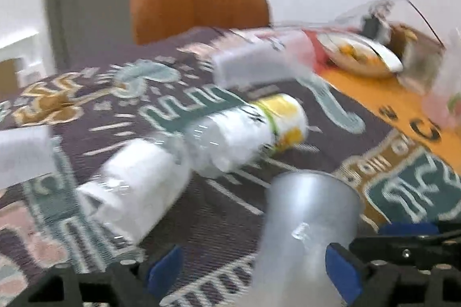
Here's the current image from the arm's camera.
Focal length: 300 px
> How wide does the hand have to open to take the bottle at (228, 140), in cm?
about 5.8 centimetres
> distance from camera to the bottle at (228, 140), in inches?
about 11.2 inches
